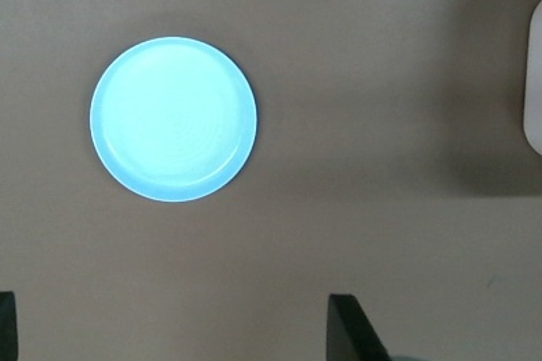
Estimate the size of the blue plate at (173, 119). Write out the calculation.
Real size ≈ 18.8 cm
Edges: (90, 119), (258, 119)
Apparent size = 258 - 90 = 168 px
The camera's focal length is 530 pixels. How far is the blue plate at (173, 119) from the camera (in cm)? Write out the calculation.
Depth = focal length * real size / apparent size = 530 * 18.8 / 168 = 59.3 cm
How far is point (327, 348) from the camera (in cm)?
15.6
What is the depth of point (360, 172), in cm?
61.8
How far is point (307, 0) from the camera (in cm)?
58.6
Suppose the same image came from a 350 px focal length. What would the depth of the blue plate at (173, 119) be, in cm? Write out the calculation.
Depth = focal length * real size / apparent size = 350 * 18.8 / 168 = 39.2 cm
